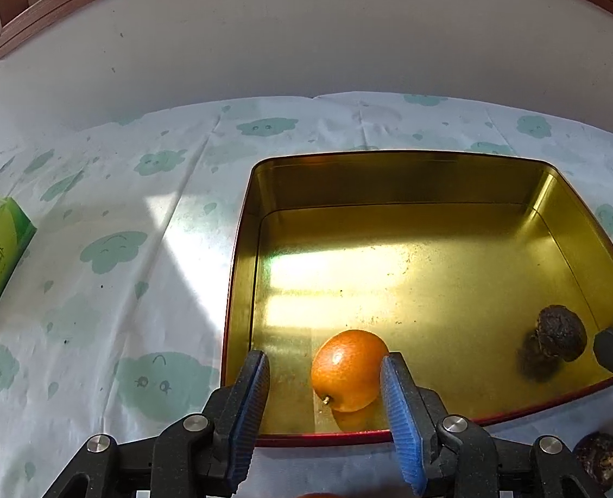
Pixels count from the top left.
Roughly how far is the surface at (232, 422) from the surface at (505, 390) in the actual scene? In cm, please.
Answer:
roughly 15.4cm
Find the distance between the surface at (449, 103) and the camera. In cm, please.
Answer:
roughly 37.5cm
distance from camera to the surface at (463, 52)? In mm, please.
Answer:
roughly 436mm
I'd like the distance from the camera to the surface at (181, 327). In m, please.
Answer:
roughly 0.195m
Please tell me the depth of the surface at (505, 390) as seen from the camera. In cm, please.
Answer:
roughly 15.1cm
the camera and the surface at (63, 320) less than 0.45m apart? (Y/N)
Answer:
Y
